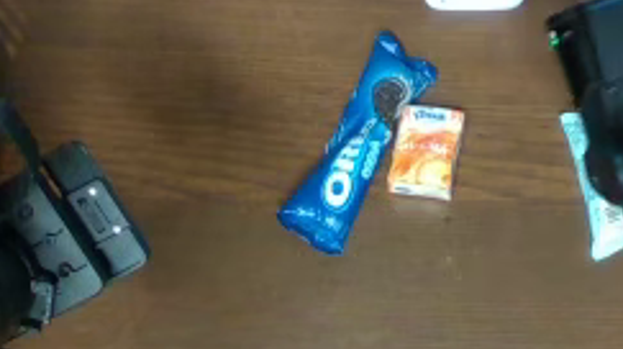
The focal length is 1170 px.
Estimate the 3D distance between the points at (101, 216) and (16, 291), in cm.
6.2
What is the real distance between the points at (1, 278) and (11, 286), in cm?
0.9
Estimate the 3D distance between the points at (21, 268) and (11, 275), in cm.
1.4
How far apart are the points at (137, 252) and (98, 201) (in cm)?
3.0
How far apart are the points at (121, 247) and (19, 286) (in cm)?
6.0
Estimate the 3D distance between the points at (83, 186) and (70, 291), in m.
0.05
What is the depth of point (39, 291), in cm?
54.1
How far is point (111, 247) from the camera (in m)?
0.56
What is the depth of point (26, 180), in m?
0.53
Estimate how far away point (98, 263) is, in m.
0.55
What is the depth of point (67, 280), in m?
0.54
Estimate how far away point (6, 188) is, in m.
0.53
